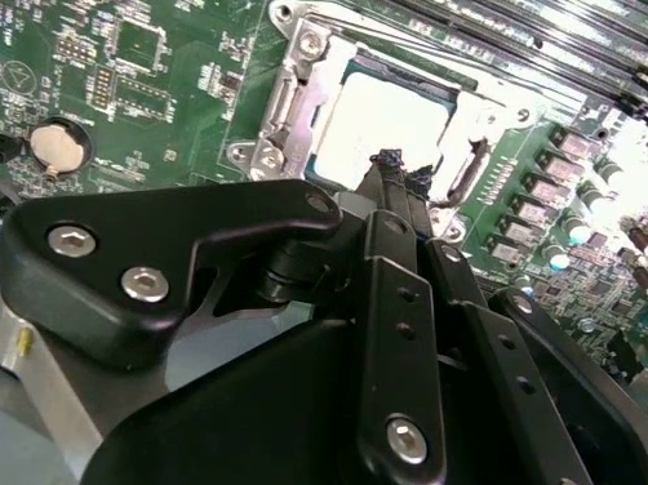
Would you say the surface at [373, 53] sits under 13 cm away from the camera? no
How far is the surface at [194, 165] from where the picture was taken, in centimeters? 20.7 cm
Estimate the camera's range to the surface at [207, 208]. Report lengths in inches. 3.7 in
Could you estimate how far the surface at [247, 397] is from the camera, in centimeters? 6.8 cm
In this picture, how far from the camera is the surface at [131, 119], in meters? 0.198 m
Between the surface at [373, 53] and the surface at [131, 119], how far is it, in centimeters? 9.6 cm
